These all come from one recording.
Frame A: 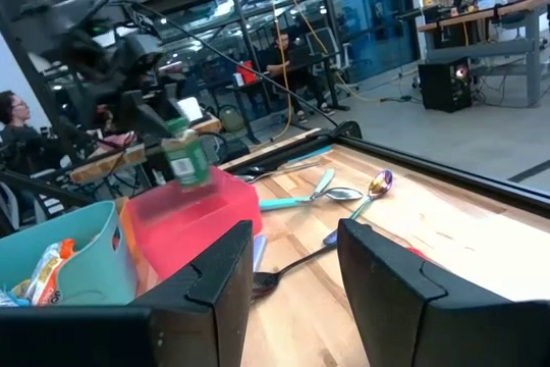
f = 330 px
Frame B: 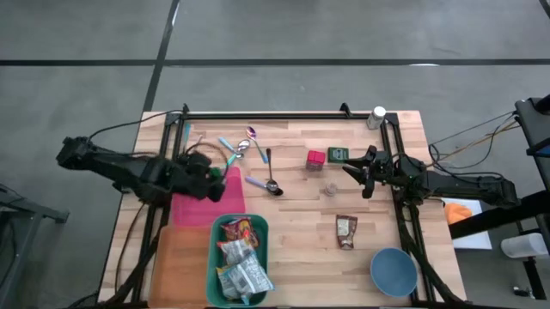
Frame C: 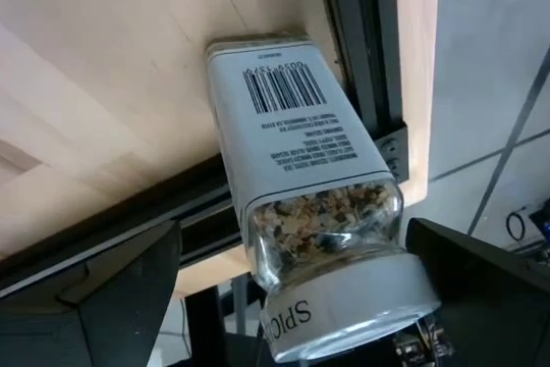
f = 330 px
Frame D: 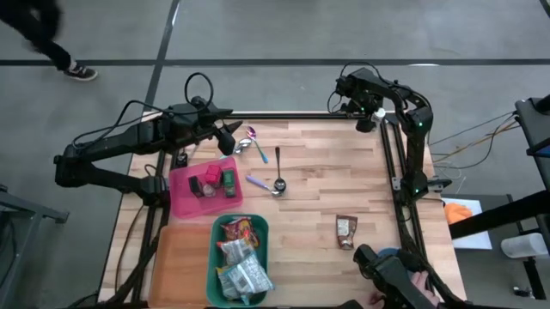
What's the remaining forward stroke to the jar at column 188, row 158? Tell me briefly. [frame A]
Close to 14.4 inches.
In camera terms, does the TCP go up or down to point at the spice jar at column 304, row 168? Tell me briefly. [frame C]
Up, in the camera frame.
